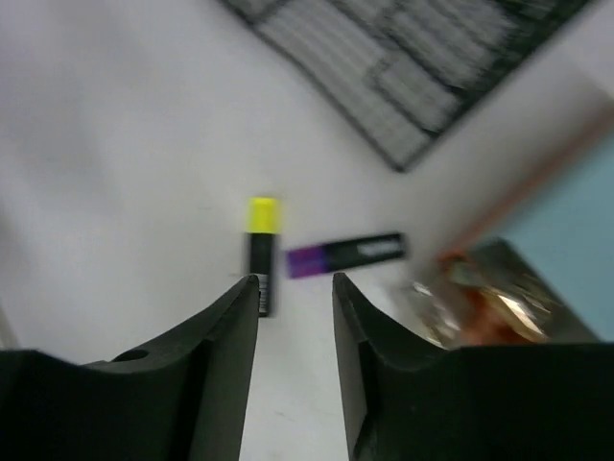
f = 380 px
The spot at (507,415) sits 3.0 cm from the camera.
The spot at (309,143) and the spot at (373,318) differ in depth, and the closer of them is the spot at (373,318).
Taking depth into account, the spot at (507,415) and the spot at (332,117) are 34.9 cm apart.
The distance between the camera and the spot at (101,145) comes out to 37.2 cm.
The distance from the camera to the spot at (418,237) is 33.3 cm.
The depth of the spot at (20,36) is 39.9 cm.
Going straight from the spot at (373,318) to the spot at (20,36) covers 49.8 cm.
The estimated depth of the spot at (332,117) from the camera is 35.7 cm.
